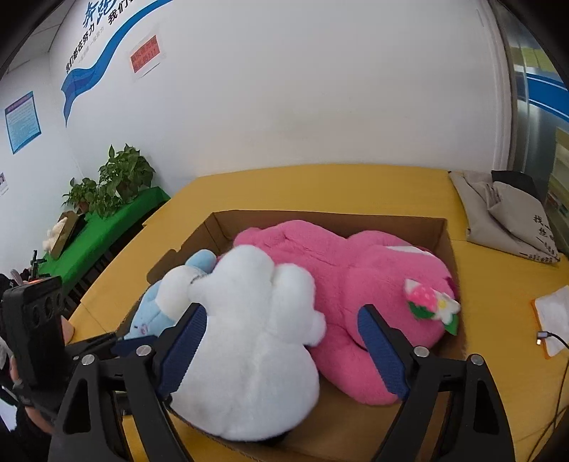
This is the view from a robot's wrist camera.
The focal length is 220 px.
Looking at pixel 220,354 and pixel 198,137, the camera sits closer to pixel 220,354.
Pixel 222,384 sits 14.1 cm from the camera.
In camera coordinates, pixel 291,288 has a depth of 19.5 cm.
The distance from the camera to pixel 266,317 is 18.4 cm.
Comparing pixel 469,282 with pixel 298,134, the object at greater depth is pixel 298,134.
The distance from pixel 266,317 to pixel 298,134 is 68.6 cm.
